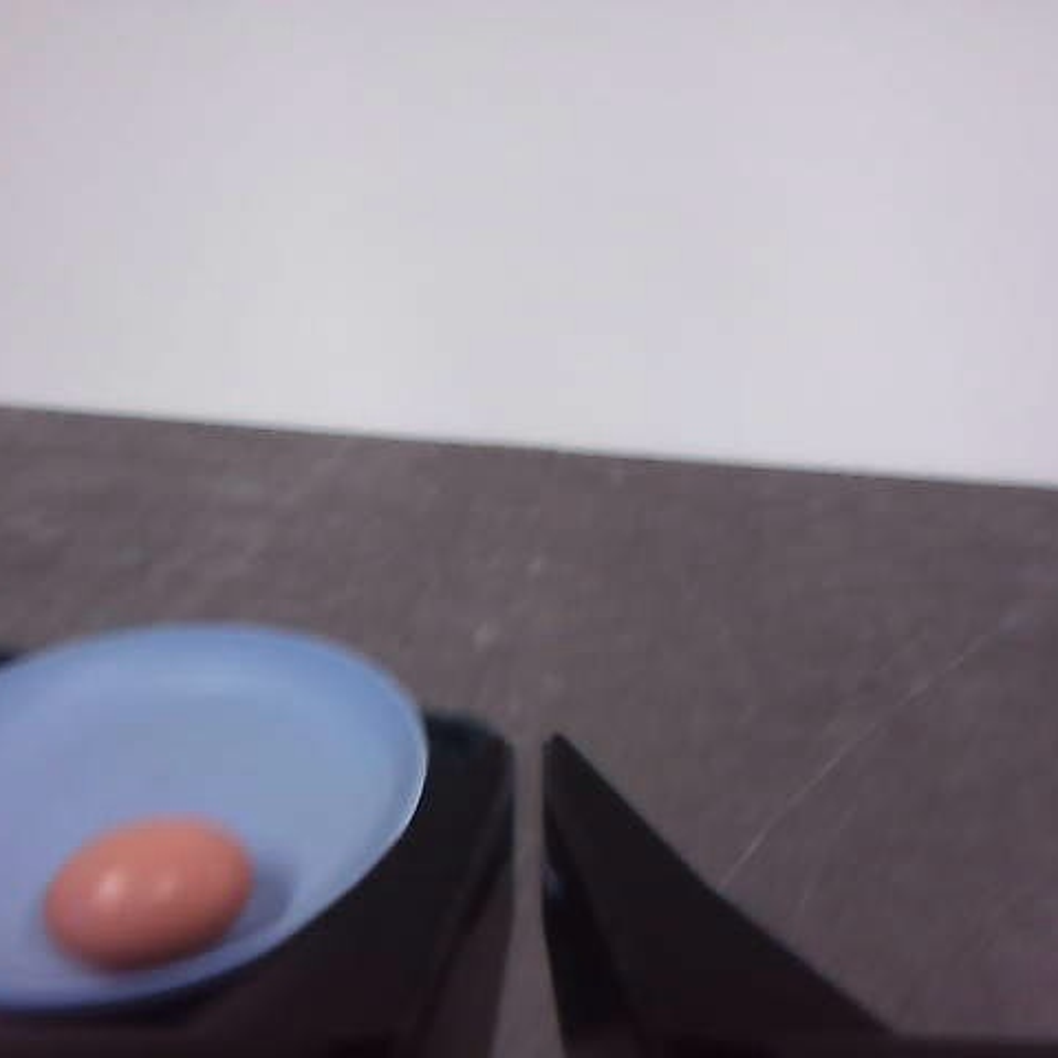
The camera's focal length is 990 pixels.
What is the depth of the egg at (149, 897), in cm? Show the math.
Actual size ≈ 4.2 cm
Opposite edges: (126, 825), (170, 959)
Size in the image = √((170 − 126)² + (959 − 825)²) = 141 px
Depth = focal length × actual size ÷ size in the image = 990 × 4.2 ÷ 141 = 29.5 cm
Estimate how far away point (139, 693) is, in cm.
43.1
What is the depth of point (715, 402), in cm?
75.2
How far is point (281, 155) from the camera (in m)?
0.715
